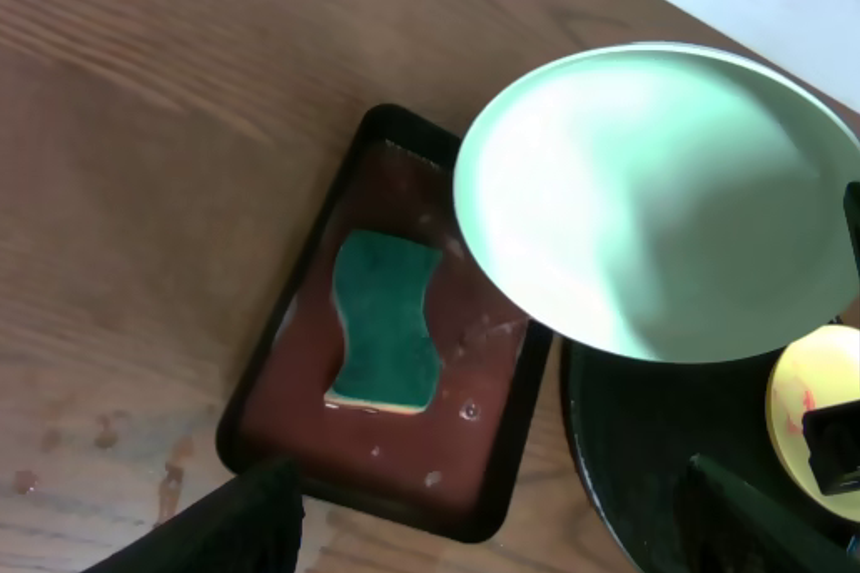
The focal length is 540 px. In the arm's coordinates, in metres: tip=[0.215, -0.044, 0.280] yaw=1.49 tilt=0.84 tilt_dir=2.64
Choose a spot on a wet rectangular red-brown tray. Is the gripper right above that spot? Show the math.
Wet rectangular red-brown tray: pixel (269, 383)
Going straight down, the gripper lands at: (299, 459)
Gap right in the picture ≈ -0.024 m
Gap up in the picture ≈ 0.047 m
Picture right, in the arm's axes = (cos(yaw), sin(yaw)) = (cos(1.49), sin(1.49)) = (0.081, 0.997)
Picture up, in the arm's axes = (-sin(yaw), cos(yaw)) = (-0.997, 0.081)
Move = gap right * picture right + gap up * picture up = -0.024 * (0.081, 0.997) + 0.047 * (-0.997, 0.081) = (-0.049, -0.020) m
Target = tip + move = (0.215, -0.044) + (-0.049, -0.020) = (0.166, -0.064) m
Distance to move = sqrt((-0.049)^2 + (-0.020)^2) = 0.053 m
Lined up (within 0.02 m)? 0.053 >= 0.02, so no
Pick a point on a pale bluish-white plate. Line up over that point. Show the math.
Pale bluish-white plate: pixel (670, 189)
Going straight down, the gripper lands at: (299, 459)
Gap right in the picture ≈ 0.125 m
Gap up in the picture ≈ 0.120 m
Picture right, in the arm's axes = (cos(yaw), sin(yaw)) = (cos(1.49), sin(1.49)) = (0.081, 0.997)
Picture up, in the arm's axes = (-sin(yaw), cos(yaw)) = (-0.997, 0.081)
Move = gap right * picture right + gap up * picture up = 0.125 * (0.081, 0.997) + 0.120 * (-0.997, 0.081) = (-0.110, 0.134) m
Target = tip + move = (0.215, -0.044) + (-0.110, 0.134) = (0.105, 0.090) m
Distance to move = sqrt((-0.110)^2 + 0.134^2) = 0.173 m
Lined up already (within 0.02 m)? 0.173 >= 0.02, so no
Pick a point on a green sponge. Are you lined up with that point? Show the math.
Green sponge: pixel (383, 318)
Going straight down, the gripper lands at: (299, 459)
Gap right in the picture ≈ 0.042 m
Gap up in the picture ≈ 0.093 m
Picture right, in the arm's axes = (cos(yaw), sin(yaw)) = (cos(1.49), sin(1.49)) = (0.081, 0.997)
Picture up, in the arm's axes = (-sin(yaw), cos(yaw)) = (-0.997, 0.081)
Move = gap right * picture right + gap up * picture up = 0.042 * (0.081, 0.997) + 0.093 * (-0.997, 0.081) = (-0.089, 0.049) m
Target = tip + move = (0.215, -0.044) + (-0.089, 0.049) = (0.126, 0.005) m
Distance to move = sqrt((-0.089)^2 + 0.049^2) = 0.102 m
Lined up (within 0.02 m)? 0.102 >= 0.02, so no
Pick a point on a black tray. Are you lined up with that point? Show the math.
Black tray: pixel (653, 441)
Going straight down, the gripper lands at: (299, 459)
Gap right in the picture ≈ 0.287 m
Gap up in the picture ≈ 0.017 m
Picture right, in the arm's axes = (cos(yaw), sin(yaw)) = (cos(1.49), sin(1.49)) = (0.081, 0.997)
Picture up, in the arm's axes = (-sin(yaw), cos(yaw)) = (-0.997, 0.081)
Move = gap right * picture right + gap up * picture up = 0.287 * (0.081, 0.997) + 0.017 * (-0.997, 0.081) = (0.006, 0.288) m
Target = tip + move = (0.215, -0.044) + (0.006, 0.288) = (0.221, 0.244) m
Distance to move = sqrt(0.006^2 + 0.288^2) = 0.288 m
Lined up (within 0.02 m)? 0.288 >= 0.02, so no
